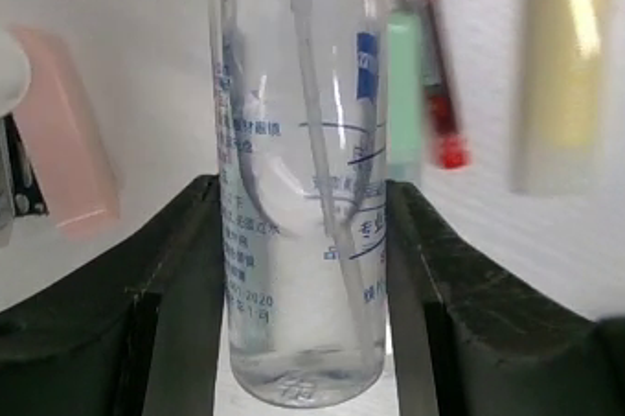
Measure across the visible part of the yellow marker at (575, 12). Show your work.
Actual size ≈ 2.5 cm
Edges: (529, 8), (608, 15)
Size in the image = √((608 - 529)² + (15 - 8)²) = 79 px
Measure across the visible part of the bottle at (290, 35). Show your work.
Actual size ≈ 2.9 cm
Edges: (212, 35), (385, 35)
Size in the image = 385 - 212 = 173 px
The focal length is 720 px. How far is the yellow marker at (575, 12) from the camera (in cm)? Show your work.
Depth = focal length · actual size / size in the image = 720 · 2.5 / 79 = 22.8 cm
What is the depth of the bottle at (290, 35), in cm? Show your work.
Depth = focal length · actual size / size in the image = 720 · 2.9 / 173 = 12.1 cm
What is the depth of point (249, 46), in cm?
11.7
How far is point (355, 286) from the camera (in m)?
0.128
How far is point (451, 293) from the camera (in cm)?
8.6
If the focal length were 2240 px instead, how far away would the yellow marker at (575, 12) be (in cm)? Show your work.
Depth = focal length · actual size / size in the image = 2240 · 2.5 / 79 = 70.9 cm
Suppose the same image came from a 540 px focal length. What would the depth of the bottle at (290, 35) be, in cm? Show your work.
Depth = focal length · actual size / size in the image = 540 · 2.9 / 173 = 9.1 cm
